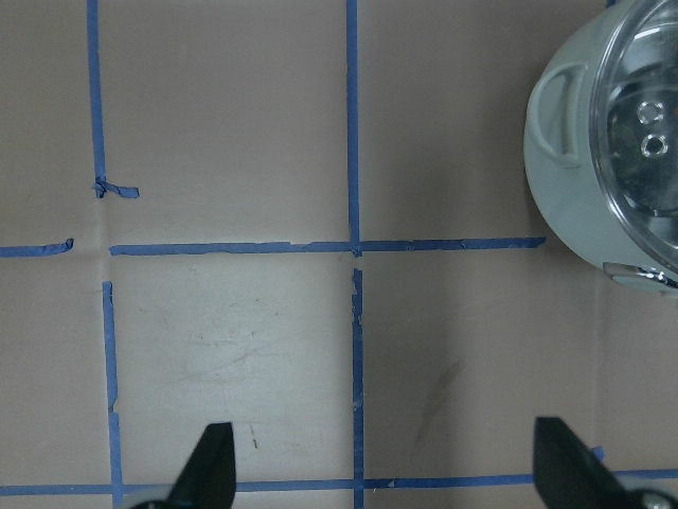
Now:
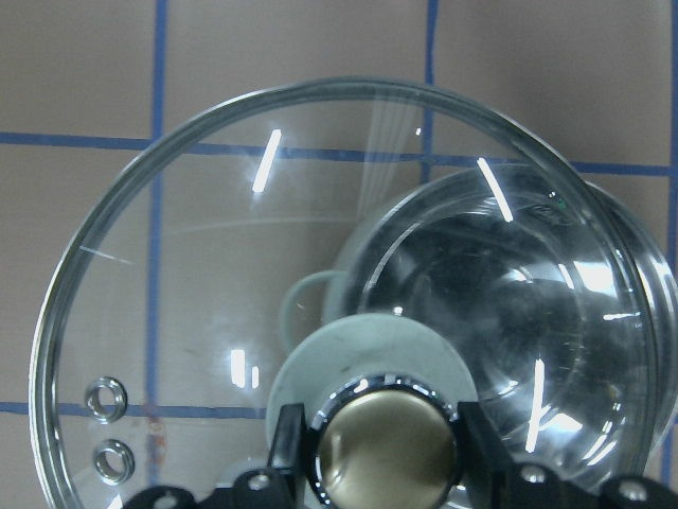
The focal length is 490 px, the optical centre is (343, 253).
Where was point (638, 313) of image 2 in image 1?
out of view
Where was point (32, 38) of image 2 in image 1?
out of view
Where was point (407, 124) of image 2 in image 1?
out of view
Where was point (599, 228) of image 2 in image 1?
out of view
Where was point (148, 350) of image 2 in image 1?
[351, 189]
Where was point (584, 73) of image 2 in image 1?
out of view
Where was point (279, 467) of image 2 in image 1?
on the gripper
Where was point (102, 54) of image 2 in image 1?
out of view
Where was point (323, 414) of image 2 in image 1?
moved
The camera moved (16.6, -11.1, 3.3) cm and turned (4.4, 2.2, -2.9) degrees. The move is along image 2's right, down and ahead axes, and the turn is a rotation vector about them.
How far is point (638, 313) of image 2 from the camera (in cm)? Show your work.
Match in image 1: out of view, so can't triangulate
Depth ~ 21.2 cm
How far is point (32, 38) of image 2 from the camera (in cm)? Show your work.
Match in image 1: out of view, so can't triangulate
Depth ~ 42.6 cm
